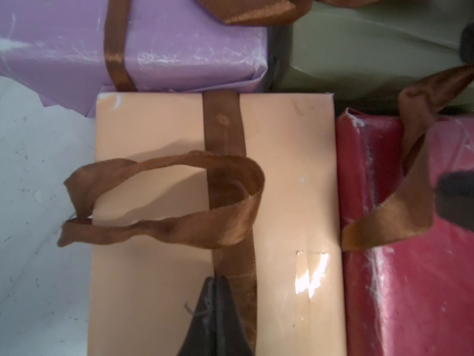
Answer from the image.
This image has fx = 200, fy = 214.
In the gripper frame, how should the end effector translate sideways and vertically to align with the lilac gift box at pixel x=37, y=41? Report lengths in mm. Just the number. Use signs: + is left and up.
+82, +98
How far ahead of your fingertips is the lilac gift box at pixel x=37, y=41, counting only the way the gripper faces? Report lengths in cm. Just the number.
4.3
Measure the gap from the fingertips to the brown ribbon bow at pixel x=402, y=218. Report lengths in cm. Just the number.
8.4
